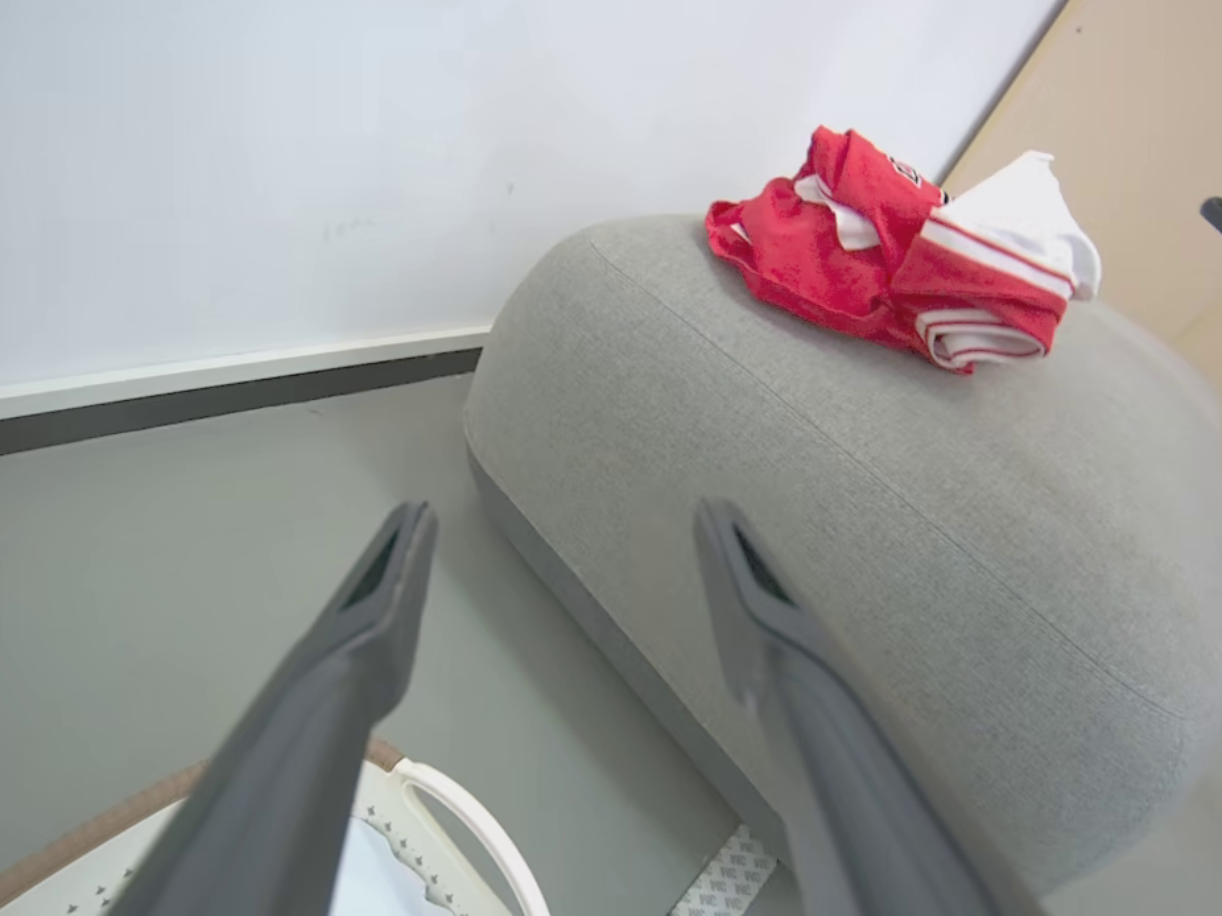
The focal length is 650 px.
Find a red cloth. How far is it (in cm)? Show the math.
Pixel: (908, 291)
Edge pixels: (764, 187), (1024, 356)
Span in the image = √((1024 - 764)² + (356 - 187)²) = 310 px
Physical span ≈ 21.2 cm
Distance = focal length · physical span / span in the image = 650 · 21.2 / 310 = 44.5 cm
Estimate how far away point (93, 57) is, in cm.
41.1
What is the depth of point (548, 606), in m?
0.64
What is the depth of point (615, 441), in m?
0.47
